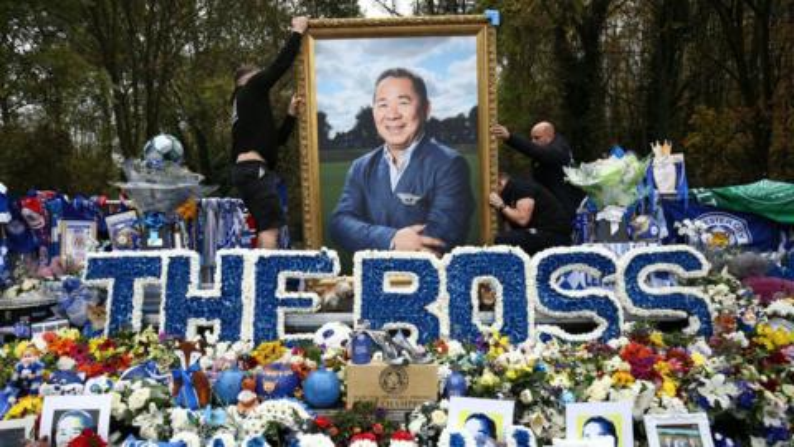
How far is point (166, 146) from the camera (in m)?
7.10
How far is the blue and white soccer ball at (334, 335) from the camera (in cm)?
506.6
